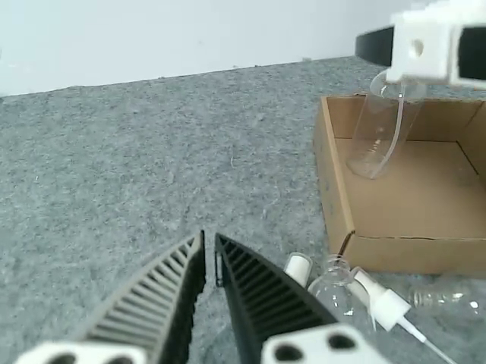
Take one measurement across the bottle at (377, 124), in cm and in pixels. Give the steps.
Real span: about 3.9 cm
Endpoints: (359, 118), (407, 135)
Span in the image = sqrt((407 - 359)^2 + (135 - 118)^2) = 51 px
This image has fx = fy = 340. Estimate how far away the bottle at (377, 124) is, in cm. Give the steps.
Depth = focal length * real span / span in the image = 340 * 3.9 / 51 = 26.0 cm
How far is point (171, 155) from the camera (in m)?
0.313
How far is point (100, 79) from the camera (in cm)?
40.2
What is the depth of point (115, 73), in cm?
40.2
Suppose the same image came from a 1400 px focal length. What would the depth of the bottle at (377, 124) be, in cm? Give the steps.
Depth = focal length * real span / span in the image = 1400 * 3.9 / 51 = 107.1 cm
